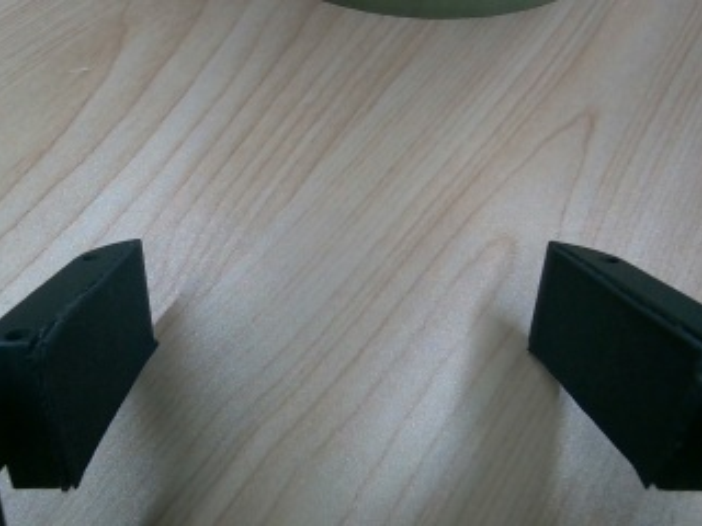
Q1. Check: the spot at (172, 44) nearer than 20 cm to camera?
A) No
B) Yes
A1. B)

Q2. Depth to the spot at (240, 356), please.
A) 9.8 cm
B) 5.4 cm
C) 17.7 cm
D) 32.1 cm
A2. A)

Q3. Distance of the spot at (216, 88) from the lens?
A) 19.2 cm
B) 12.9 cm
C) 28.6 cm
A3. B)

Q4. What's the z-distance of the spot at (112, 253) from the camera?
A) 8.2 cm
B) 14.7 cm
A4. A)

Q5. Please report the distance between the lens and the spot at (240, 31).
A) 25.1 cm
B) 13.9 cm
A5. B)

